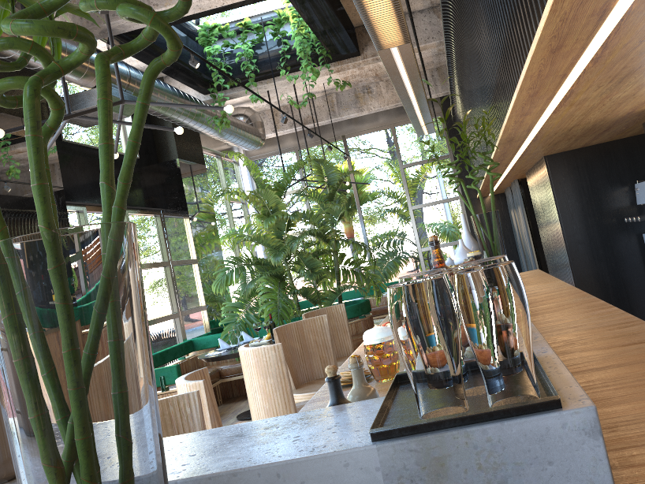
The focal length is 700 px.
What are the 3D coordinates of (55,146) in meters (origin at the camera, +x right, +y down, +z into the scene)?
(-2.53, -0.91, 6.72)

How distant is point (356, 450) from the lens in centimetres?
102

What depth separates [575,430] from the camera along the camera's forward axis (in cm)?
96

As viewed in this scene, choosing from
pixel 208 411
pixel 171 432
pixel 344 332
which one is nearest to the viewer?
pixel 171 432

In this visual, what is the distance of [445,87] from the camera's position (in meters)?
12.2

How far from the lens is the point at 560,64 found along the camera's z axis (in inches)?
104

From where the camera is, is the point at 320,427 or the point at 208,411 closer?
the point at 320,427

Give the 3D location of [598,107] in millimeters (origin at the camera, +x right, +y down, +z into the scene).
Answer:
(1648, -802, 4063)

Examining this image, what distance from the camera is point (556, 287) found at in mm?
3972

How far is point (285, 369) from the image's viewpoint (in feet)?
11.8

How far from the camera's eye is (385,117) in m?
13.2

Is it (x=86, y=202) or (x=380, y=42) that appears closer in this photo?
(x=380, y=42)

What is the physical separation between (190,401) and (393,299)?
1.66m

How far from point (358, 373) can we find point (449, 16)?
18.2 ft

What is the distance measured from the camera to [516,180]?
9443mm

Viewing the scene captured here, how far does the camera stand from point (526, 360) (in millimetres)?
1025

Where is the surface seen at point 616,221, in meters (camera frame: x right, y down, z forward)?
(2.80, -0.20, 6.54)

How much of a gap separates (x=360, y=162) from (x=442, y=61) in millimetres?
2588

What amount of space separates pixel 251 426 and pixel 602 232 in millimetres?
5958

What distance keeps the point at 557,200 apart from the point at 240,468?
20.1 ft

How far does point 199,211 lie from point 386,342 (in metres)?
8.03

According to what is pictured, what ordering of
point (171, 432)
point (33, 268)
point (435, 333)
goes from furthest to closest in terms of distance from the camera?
point (171, 432), point (435, 333), point (33, 268)

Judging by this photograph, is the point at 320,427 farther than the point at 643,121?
No
